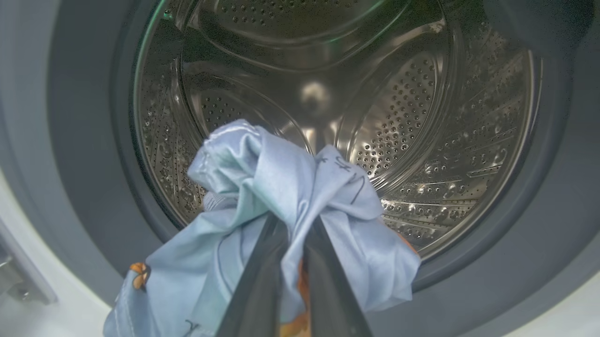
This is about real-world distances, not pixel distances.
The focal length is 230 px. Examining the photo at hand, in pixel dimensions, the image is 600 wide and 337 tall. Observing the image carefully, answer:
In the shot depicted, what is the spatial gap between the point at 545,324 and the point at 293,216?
22.6 centimetres

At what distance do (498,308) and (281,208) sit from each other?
0.18 m

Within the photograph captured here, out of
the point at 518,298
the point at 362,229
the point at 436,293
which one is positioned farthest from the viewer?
the point at 436,293

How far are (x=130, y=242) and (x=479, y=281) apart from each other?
0.25 m

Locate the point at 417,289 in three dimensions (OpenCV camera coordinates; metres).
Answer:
(0.105, 0.111, 0.203)

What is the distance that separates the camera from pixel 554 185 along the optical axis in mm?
131

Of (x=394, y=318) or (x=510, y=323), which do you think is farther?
(x=394, y=318)

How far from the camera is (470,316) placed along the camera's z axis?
16.2 centimetres

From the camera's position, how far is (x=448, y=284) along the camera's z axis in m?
0.18

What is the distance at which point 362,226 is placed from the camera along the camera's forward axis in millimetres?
110

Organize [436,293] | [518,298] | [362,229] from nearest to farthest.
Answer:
[362,229] < [518,298] < [436,293]

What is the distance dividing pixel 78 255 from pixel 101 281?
2.4 centimetres

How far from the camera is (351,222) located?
0.363ft

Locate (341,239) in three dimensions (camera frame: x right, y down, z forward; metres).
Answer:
(0.018, 0.033, 0.100)

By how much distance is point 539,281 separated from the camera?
137mm

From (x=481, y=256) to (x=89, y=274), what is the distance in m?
0.26

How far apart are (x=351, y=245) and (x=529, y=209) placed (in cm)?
13.5

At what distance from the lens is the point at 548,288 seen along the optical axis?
134 millimetres

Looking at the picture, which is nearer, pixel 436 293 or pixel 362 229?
pixel 362 229

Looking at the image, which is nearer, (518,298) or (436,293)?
(518,298)

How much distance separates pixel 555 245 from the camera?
0.13 meters

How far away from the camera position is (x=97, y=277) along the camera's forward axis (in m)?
0.13

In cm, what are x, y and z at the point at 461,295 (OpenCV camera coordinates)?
(12.5, 10.1, 17.3)
